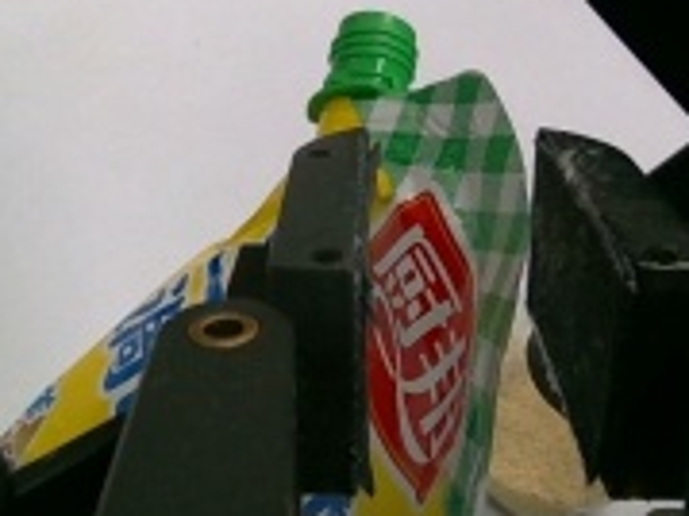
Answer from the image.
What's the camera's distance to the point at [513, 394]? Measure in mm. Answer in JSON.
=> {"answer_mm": 294}
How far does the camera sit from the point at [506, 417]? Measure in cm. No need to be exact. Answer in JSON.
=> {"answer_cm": 30}
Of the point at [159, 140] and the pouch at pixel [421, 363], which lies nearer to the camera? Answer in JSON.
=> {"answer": "pouch at pixel [421, 363]"}
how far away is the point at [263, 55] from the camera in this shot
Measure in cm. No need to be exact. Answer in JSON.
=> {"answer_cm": 39}
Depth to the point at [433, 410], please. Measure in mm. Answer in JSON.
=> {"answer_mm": 105}
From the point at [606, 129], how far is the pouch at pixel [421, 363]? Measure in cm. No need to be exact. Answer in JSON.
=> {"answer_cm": 45}
